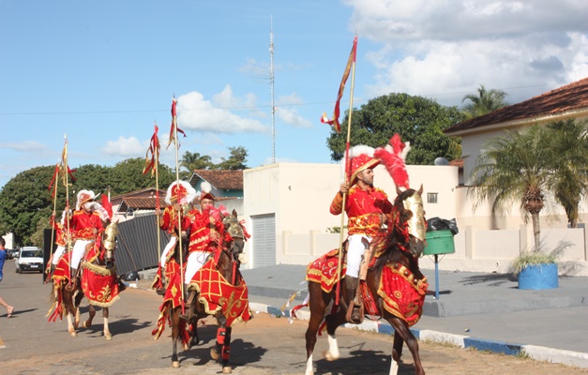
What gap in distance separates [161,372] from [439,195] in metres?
25.5

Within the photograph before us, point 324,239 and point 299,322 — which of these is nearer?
point 299,322

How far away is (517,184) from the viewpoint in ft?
61.9

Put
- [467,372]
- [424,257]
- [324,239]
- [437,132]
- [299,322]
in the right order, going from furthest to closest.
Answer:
[437,132]
[324,239]
[424,257]
[299,322]
[467,372]

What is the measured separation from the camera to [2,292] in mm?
30453

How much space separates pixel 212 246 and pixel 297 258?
20.8 metres

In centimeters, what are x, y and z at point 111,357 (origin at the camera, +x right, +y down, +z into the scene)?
(-275, 256, 1172)

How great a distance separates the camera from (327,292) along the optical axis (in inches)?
362

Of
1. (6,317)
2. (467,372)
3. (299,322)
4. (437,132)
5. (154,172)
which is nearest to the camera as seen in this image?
(467,372)

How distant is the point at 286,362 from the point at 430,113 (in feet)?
154

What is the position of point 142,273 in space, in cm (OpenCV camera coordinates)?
(-688, 388, 3522)

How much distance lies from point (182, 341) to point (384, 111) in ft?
151

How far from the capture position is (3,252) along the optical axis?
2100 cm

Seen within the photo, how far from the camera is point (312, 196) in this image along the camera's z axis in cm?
3375

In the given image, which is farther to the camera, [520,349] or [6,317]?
[6,317]

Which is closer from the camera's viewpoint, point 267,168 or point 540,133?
point 540,133

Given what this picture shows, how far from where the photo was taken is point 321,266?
30.8 ft

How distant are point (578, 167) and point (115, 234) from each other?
1101 centimetres

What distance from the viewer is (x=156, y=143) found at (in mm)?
12422

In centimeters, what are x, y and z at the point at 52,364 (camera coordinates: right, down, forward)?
(-353, 258, 1134)

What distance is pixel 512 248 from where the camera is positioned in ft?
70.7

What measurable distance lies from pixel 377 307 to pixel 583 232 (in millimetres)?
12442

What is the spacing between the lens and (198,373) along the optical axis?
10.2m
